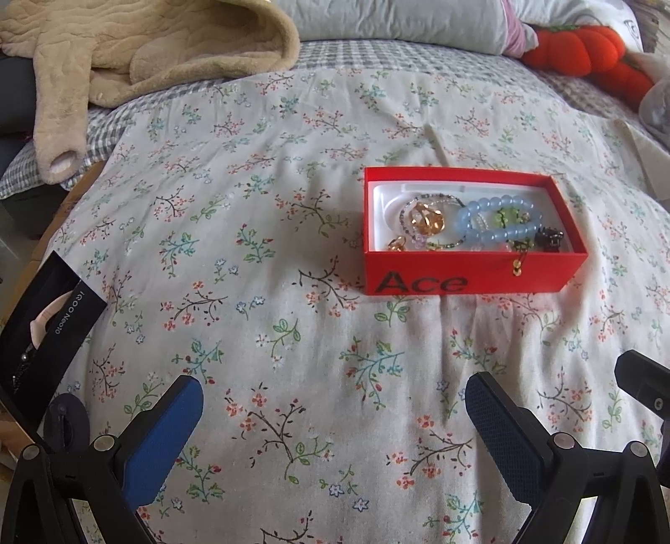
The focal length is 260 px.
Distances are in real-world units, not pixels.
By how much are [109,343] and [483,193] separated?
0.37 m

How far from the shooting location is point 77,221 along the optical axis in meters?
0.34

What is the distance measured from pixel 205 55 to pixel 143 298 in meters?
0.62

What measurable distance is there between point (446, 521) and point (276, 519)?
0.11 metres

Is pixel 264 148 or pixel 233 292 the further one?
pixel 264 148

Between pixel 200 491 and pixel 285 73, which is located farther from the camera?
pixel 285 73

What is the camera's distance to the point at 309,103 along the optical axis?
0.42 metres

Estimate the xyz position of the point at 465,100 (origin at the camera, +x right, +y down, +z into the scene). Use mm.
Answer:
(203, -285, 389)

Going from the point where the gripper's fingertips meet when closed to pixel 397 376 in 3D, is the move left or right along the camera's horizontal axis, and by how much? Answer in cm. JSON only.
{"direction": "right", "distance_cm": 4.4}

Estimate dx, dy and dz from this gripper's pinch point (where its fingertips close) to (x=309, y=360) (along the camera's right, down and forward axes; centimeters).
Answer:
(-2.0, 2.3, 8.9)

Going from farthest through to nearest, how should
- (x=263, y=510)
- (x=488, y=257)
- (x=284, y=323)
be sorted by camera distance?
(x=284, y=323), (x=488, y=257), (x=263, y=510)

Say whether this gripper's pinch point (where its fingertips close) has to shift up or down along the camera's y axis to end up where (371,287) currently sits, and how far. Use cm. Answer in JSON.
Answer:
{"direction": "up", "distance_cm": 3.1}

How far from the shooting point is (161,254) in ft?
0.91

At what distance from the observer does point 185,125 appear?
450mm

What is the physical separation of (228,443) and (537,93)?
667 mm

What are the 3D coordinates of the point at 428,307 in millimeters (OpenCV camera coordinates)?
(73, 21, 237)

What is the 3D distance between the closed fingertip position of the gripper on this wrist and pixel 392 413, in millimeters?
91

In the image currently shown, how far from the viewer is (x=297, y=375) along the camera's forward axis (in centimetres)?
21.3

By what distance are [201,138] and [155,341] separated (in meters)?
0.35

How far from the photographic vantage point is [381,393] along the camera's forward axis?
0.20 metres

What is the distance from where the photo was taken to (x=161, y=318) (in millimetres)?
238

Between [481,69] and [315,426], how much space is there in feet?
2.14

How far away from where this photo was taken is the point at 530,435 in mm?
65

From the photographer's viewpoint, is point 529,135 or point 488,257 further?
point 529,135

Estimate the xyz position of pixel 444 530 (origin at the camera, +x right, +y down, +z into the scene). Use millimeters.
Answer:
(68, 156, 136)

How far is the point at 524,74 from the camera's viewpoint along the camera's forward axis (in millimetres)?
468

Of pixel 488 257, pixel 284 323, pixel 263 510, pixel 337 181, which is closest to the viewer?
pixel 263 510
